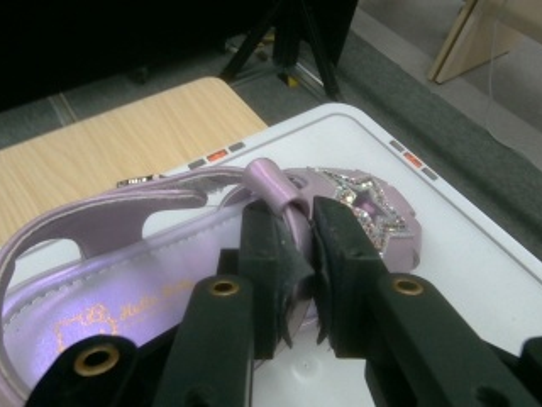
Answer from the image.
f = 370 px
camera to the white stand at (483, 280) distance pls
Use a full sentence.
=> Along the camera's viewing axis, the white stand at (483, 280) is 18.3 cm out.
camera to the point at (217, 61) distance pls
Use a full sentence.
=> Along the camera's viewing axis, the point at (217, 61) is 153.5 cm out.
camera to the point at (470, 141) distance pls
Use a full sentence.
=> Along the camera's viewing axis, the point at (470, 141) is 144.5 cm out.
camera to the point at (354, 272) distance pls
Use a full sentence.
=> Along the camera's viewing axis, the point at (354, 272) is 7.6 cm out.
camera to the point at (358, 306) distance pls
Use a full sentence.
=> Along the camera's viewing axis, the point at (358, 306) is 7.7 cm out.
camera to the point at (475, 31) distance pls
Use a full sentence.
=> Along the camera's viewing axis, the point at (475, 31) is 149.9 cm out.
